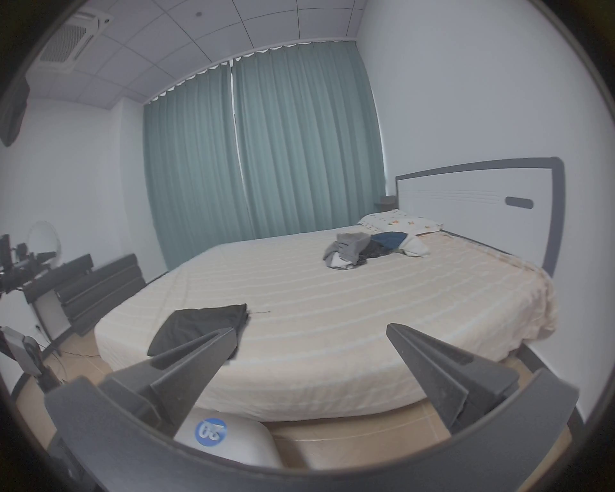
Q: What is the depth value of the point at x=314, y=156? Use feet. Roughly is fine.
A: 6 feet
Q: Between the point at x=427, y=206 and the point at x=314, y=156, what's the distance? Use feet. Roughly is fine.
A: 4 feet
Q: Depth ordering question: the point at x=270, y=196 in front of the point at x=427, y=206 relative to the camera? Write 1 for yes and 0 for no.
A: 0
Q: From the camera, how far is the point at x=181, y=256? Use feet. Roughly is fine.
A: 7 feet
